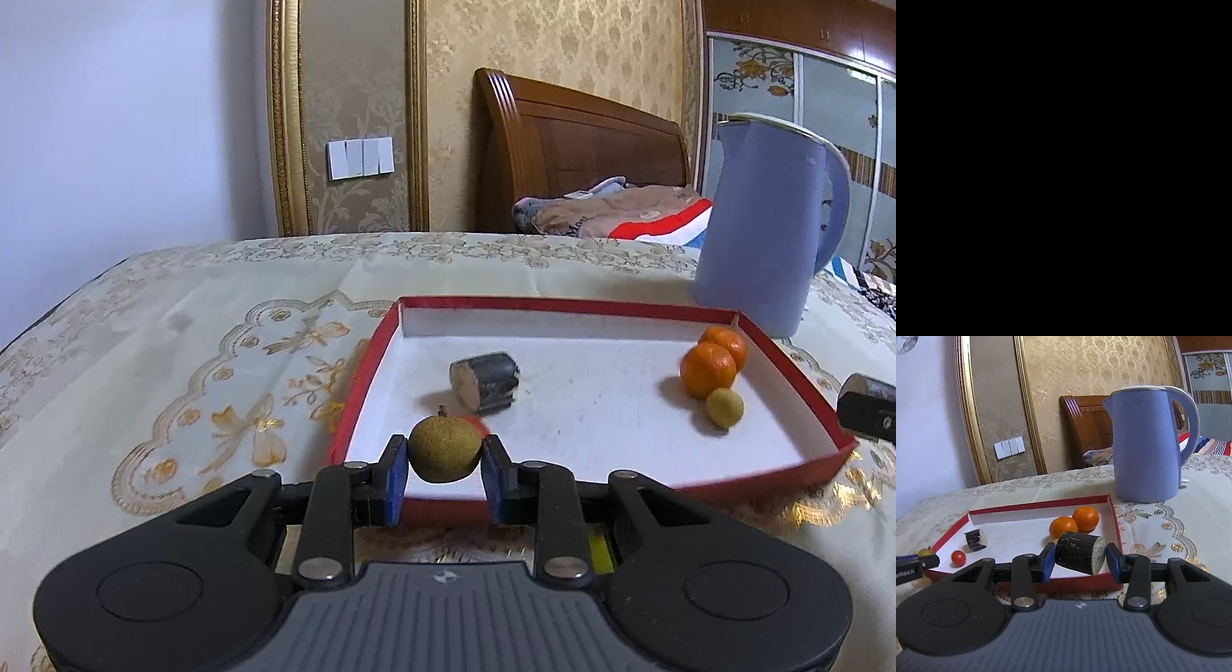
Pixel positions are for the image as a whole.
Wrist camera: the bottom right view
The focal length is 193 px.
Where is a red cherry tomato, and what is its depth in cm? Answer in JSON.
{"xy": [958, 558], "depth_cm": 26.3}
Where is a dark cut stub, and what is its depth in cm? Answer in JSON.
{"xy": [1078, 552], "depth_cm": 12.4}
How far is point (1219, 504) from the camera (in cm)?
31.3
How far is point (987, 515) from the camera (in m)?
0.391
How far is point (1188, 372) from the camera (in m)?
2.551
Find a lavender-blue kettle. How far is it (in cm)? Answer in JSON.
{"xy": [1145, 445], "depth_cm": 34.5}
